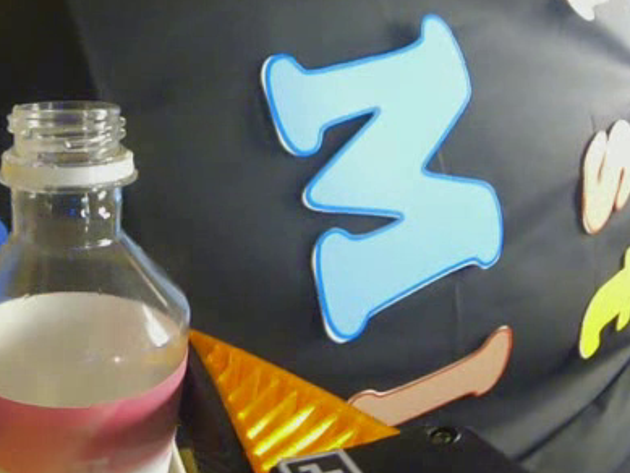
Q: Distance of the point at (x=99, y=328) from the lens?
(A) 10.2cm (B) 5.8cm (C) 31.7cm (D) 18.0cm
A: (A) 10.2cm
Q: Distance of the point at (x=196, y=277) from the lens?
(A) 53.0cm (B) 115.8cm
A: (A) 53.0cm
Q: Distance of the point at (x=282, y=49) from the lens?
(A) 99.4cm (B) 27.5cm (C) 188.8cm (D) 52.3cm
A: (D) 52.3cm
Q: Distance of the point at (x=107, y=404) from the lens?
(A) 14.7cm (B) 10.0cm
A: (B) 10.0cm
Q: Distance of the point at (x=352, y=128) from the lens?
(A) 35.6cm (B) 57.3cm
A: (B) 57.3cm
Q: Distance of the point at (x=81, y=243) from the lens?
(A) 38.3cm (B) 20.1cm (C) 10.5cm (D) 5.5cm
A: (C) 10.5cm
